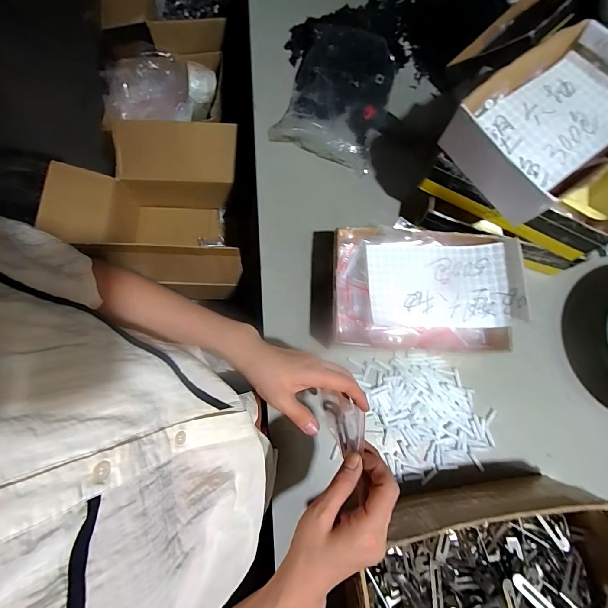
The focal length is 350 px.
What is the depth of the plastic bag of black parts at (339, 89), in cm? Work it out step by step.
Opposite edges: (361, 29), (317, 156)
Real size ~ 24.2 cm
Apparent size = sqrt((361 - 317)**2 + (156 - 29)**2) = 134 px
Depth = focal length * real size / apparent size = 350 * 24.2 / 134 = 63.2 cm
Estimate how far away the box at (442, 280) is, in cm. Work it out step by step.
Opposite edges: (334, 285), (527, 297)
Real size ~ 29.2 cm
Apparent size = sqrt((527 - 334)**2 + (297 - 285)**2) = 193 px
Depth = focal length * real size / apparent size = 350 * 29.2 / 193 = 53.0 cm
